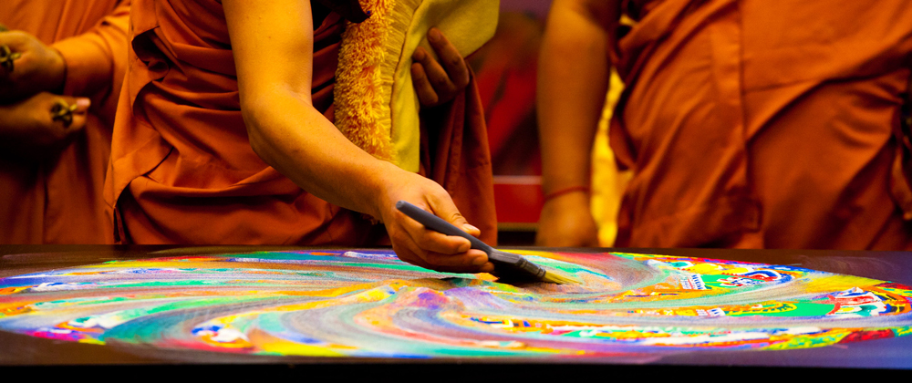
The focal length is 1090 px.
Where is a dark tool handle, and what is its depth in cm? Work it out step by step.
Location: (440, 224)
Endpoints: (396, 202), (492, 251)
Apparent span = sqrt((492 - 396)^2 + (251 - 202)^2) = 108 px
Actual span ≈ 10.5 cm
Distance = focal length * actual span / apparent span = 1090 * 10.5 / 108 = 106.0 cm
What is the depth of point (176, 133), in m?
1.440
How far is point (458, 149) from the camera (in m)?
1.595
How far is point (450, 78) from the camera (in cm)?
155.2
